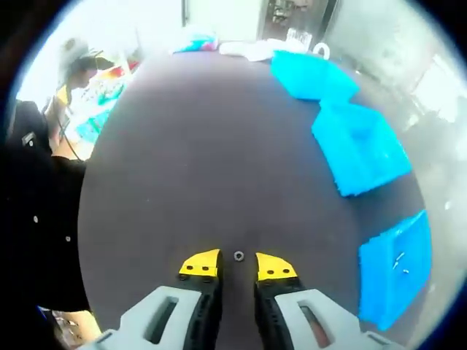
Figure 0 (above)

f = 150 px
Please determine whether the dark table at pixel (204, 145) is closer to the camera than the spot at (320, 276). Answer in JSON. {"estimate": false}
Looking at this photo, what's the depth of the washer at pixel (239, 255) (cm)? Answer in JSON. {"estimate_cm": 12.7}
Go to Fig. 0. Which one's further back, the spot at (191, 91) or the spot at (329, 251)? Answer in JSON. {"estimate": "spot at (191, 91)"}
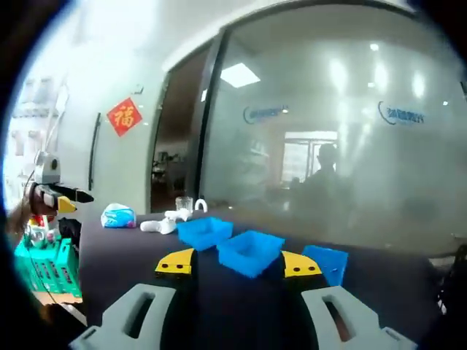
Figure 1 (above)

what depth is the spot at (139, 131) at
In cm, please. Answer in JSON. {"estimate_cm": 137.9}
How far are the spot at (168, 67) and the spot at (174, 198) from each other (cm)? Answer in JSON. {"estimate_cm": 164.7}
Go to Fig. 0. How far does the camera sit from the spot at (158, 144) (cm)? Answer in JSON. {"estimate_cm": 16.8}
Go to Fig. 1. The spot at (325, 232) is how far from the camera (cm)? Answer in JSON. {"estimate_cm": 52.1}
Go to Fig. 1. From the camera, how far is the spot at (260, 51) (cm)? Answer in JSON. {"estimate_cm": 68.6}
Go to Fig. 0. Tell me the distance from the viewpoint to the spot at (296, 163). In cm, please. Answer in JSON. {"estimate_cm": 17.1}
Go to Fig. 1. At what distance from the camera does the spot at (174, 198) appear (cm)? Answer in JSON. {"estimate_cm": 137.0}
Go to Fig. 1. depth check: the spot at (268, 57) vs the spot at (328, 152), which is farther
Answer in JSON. {"estimate": "spot at (268, 57)"}
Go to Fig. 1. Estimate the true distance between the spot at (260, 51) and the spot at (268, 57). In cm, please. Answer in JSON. {"estimate_cm": 10.3}
